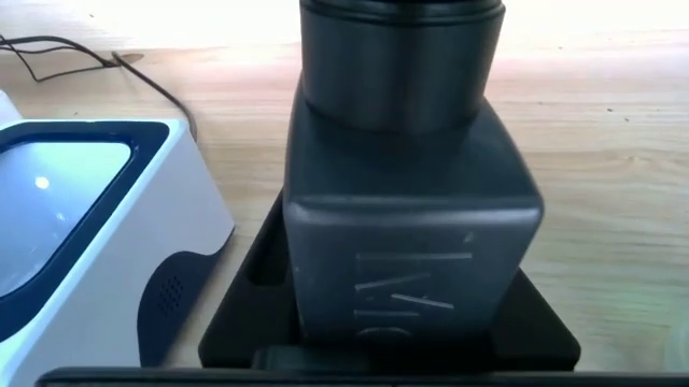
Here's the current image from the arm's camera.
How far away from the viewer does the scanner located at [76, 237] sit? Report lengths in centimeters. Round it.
That's 10 cm.

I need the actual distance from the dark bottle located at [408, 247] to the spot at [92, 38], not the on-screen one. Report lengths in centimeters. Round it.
It comes to 56 cm.

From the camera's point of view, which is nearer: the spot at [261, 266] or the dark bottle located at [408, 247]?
It looks like the dark bottle located at [408, 247] is nearer.

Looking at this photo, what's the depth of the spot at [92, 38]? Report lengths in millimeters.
450 mm, roughly.

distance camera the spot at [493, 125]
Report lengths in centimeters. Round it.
I'd estimate 6 cm.

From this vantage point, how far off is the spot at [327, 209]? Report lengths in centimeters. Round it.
About 5 cm from the camera.

